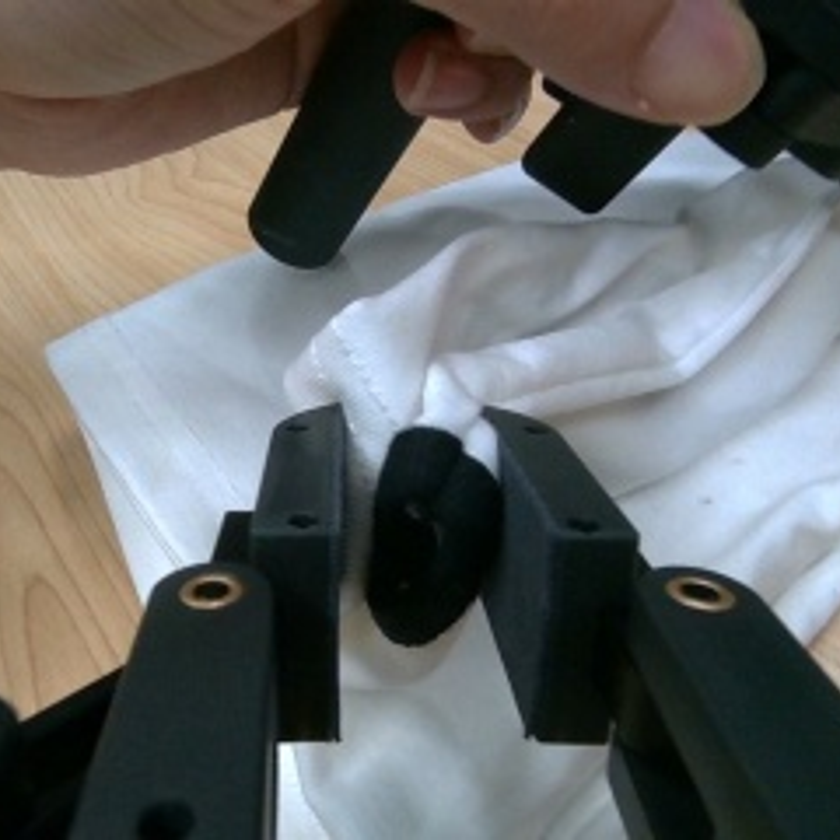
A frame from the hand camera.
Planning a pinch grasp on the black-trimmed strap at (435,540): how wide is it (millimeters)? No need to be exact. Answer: 14 millimetres
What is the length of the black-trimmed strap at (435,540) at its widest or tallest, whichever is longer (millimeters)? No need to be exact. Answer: 26 millimetres
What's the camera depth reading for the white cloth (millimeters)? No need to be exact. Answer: 149 millimetres
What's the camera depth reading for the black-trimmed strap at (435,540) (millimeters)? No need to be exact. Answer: 89 millimetres
